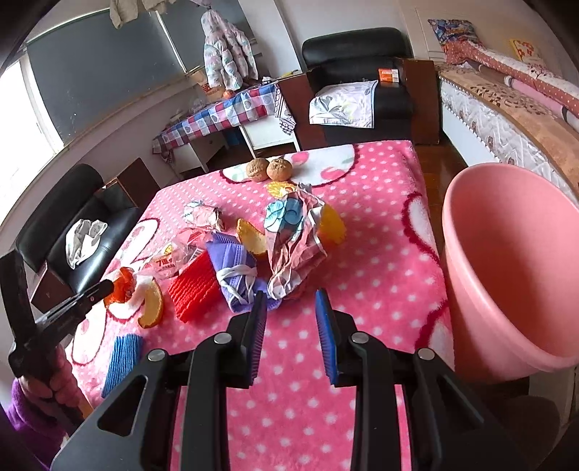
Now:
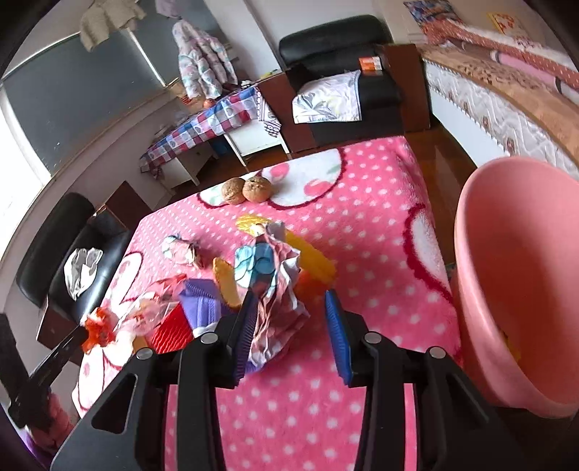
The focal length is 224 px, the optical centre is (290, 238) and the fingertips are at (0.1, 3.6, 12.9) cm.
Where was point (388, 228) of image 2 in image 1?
[390, 207]
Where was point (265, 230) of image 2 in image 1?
[295, 190]
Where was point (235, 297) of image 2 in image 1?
[259, 248]
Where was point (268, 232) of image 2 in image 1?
[298, 190]
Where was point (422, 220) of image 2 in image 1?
[418, 203]
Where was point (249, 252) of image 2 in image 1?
[280, 205]
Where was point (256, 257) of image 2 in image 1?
[286, 208]
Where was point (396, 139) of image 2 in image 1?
[403, 142]
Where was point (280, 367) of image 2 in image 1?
[294, 308]
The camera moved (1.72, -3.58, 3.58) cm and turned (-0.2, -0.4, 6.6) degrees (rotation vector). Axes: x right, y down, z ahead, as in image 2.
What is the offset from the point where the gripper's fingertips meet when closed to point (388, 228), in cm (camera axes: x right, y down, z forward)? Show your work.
Same point in image 1: (390, 207)
Lens distortion: too large to triangulate
Estimated depth ≈ 17.2 cm
Right of the camera ≈ 8.1 cm
Down from the camera ≈ -0.8 cm
From the fingertips = (right, down, depth) − fingertips = (8.1, -0.8, 17.2) − (0.1, 3.6, 12.9) = (8.0, -4.4, 4.3) cm
Between the fingers? no
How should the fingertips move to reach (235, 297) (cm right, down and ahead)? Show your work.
Same point in image 1: (259, 248)
Lens distortion: small
Corrected for the turn = (259, 248) rotated by (0.2, 0.4, -6.6) degrees = (262, 251)
Shift in y = 251 − 297 = -46 px
Pixels from centre = 251 − 238 = 13 px
Depth = (focal length × move down − pixels from centre × move ahead) / shift = (224 × (-3.58) − 13 × 3.58) / (-46) = (-801.92 − 46.54) / (-46) = -848.46 / (-46) = 18.4 cm
Right of the camera ≈ -4.7 cm
Down from the camera ≈ 5.0 cm
From the fingertips = (right, down, depth) − fingertips = (-4.7, 5.0, 18.4) − (0.1, 3.6, 12.9) = (-4.8, 1.4, 5.5) cm
Between the fingers? no
